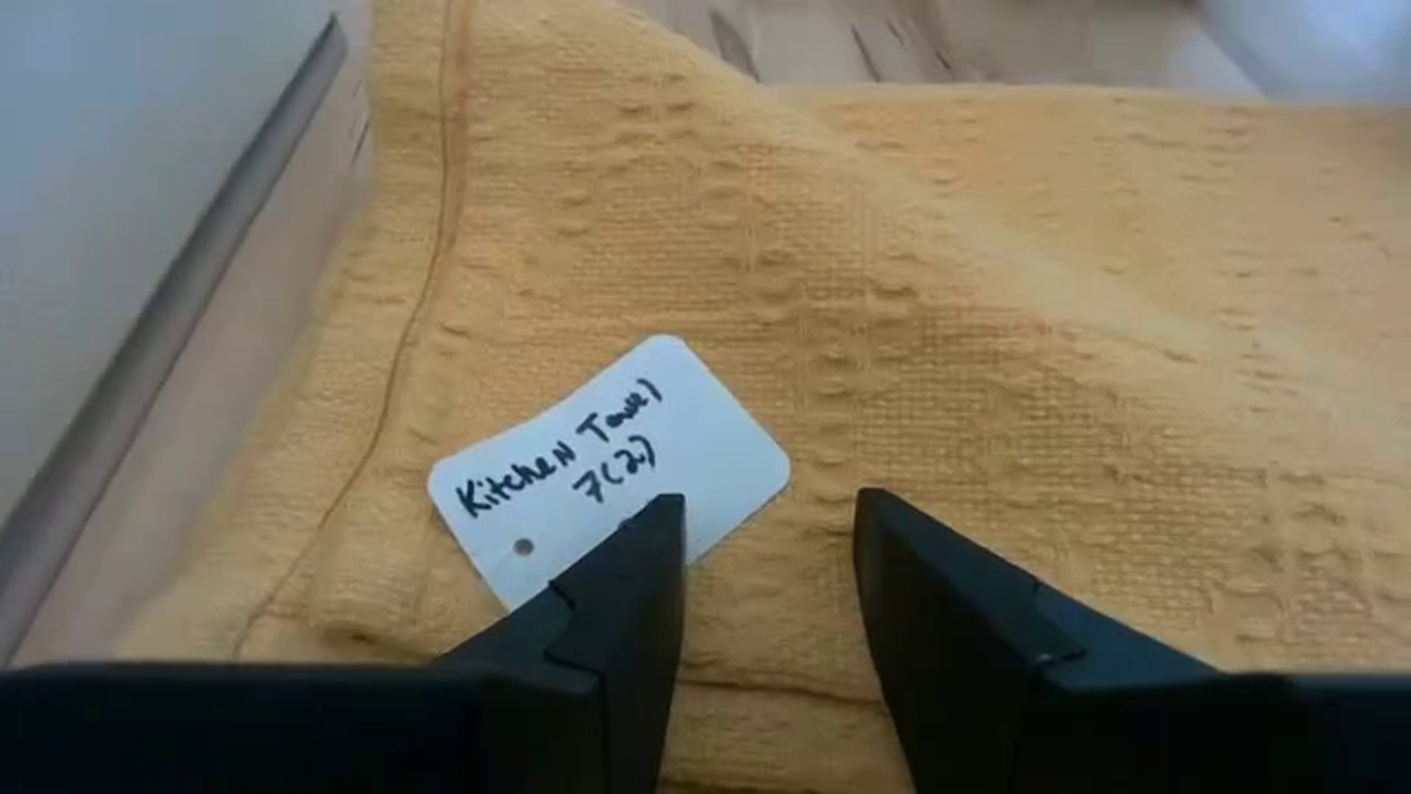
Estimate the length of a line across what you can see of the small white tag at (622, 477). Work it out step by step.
True span ≈ 4.9 cm
Edges: (475, 564), (742, 408)
Apparent span = √((742 - 475)² + (564 - 408)²) = 309 px
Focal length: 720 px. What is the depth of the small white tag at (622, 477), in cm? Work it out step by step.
Distance = focal length · true span / apparent span = 720 · 4.9 / 309 = 11.4 cm
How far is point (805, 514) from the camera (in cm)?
11.2
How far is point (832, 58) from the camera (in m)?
0.198
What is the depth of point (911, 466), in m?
0.117
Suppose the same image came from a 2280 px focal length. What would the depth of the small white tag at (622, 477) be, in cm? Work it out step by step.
Distance = focal length · true span / apparent span = 2280 · 4.9 / 309 = 36.2 cm
